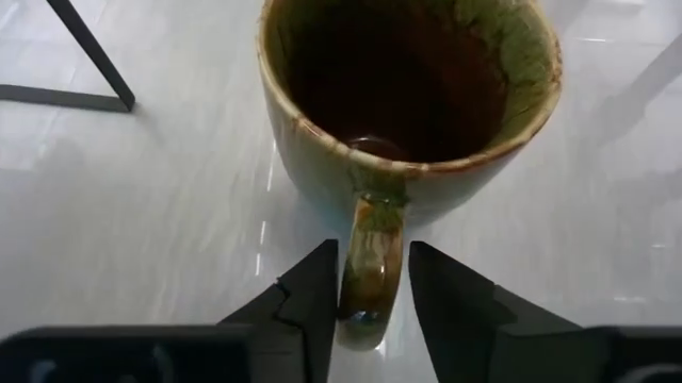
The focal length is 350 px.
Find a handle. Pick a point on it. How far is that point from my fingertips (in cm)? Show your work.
Where the fingertips would meet: at (375, 255), depth ≈ 11.0 cm
Handle: at (373, 267), depth ≈ 9.9 cm
Forward = object depth - fingertip depth = 9.9 - 11.0 = -1.1 cm
Right of the fingertips ≈ -0.2 cm
Down from the fingertips ≈ 0.2 cm
Total distance = sqrt(forward^2 + right^2 + down^2) = sqrt((-1.1)^2 + (-0.2)^2 + 0.2^2) = 1.1 cm
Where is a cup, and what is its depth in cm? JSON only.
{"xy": [389, 185], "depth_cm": 9.9}
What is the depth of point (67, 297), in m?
0.17
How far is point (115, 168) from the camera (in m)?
0.20
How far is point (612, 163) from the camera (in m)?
0.23
